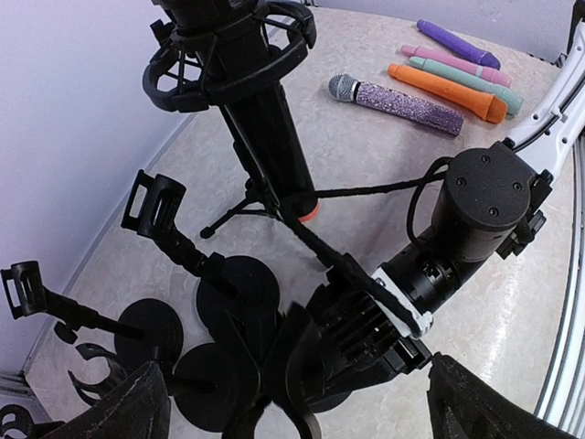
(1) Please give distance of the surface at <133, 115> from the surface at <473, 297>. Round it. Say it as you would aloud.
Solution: Sixty-one centimetres.
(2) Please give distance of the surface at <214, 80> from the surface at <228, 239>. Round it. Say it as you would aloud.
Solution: Thirty-three centimetres.
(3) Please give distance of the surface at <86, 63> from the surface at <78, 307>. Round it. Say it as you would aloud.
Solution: Thirty-seven centimetres.
